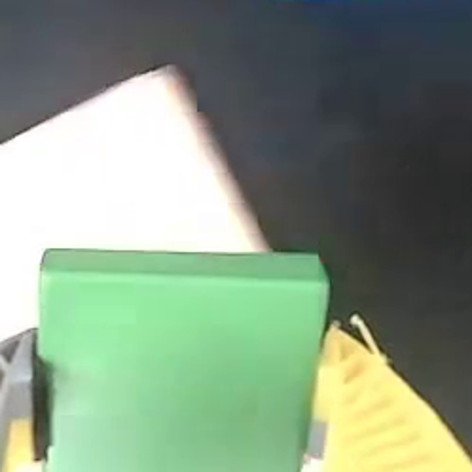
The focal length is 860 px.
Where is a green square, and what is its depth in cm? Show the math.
Position in the image: (156, 417)
Edge pixels: (45, 367), (313, 382)
Span in pixels = √((313 - 45)² + (382 - 367)²) = 268 px
Physical span ≈ 3.7 cm
Distance from the camera = focal length × physical span / span in pixels = 860 × 3.7 / 268 = 11.9 cm
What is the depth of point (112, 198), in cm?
20.4
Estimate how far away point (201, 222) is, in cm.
20.5
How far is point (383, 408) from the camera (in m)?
0.109
